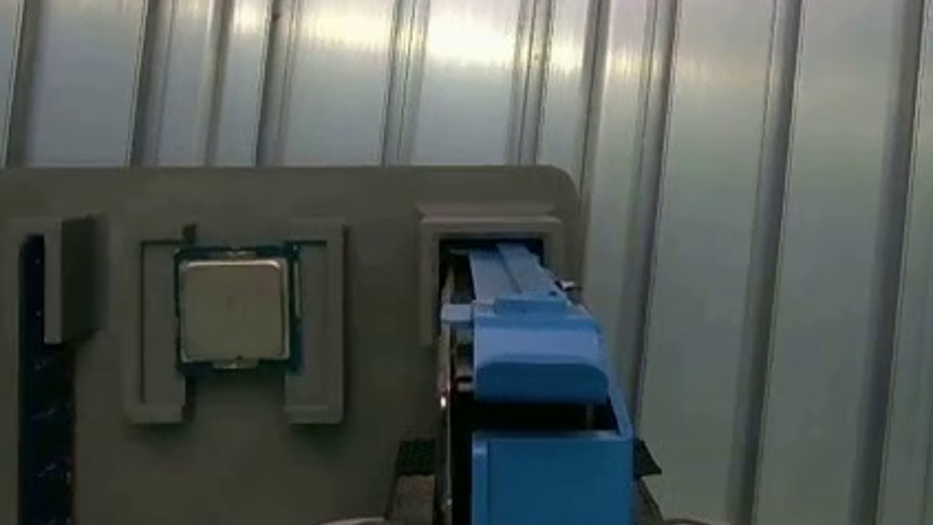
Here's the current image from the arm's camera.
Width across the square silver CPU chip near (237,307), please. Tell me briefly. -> Approximately 3.3 centimeters.
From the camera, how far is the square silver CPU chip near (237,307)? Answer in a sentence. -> I'd estimate 25.7 centimeters.
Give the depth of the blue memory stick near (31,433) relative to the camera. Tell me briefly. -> Approximately 24.9 centimeters.
